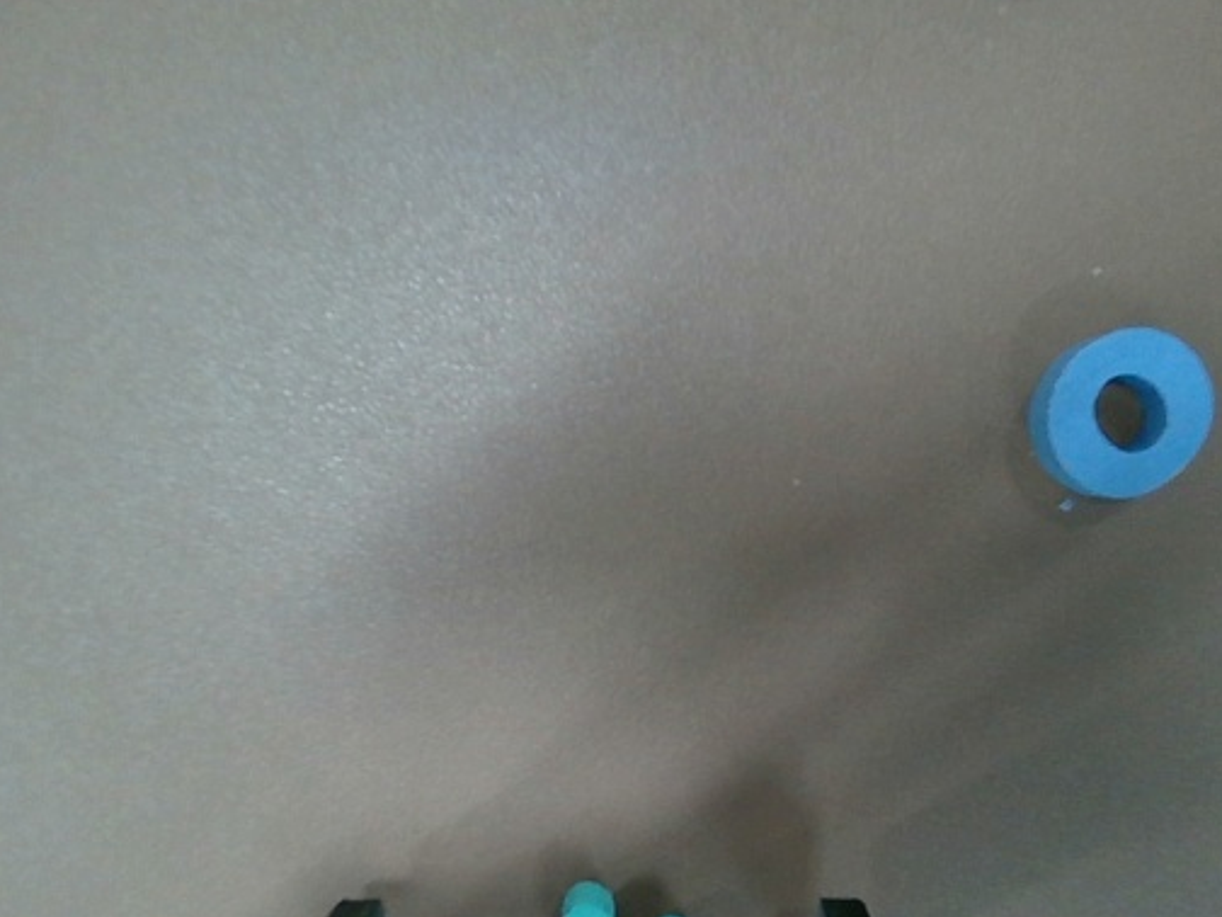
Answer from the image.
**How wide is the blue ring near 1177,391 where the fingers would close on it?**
That'd be about 2.7 cm.

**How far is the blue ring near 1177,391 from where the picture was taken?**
Roughly 13.9 cm from the viewpoint.

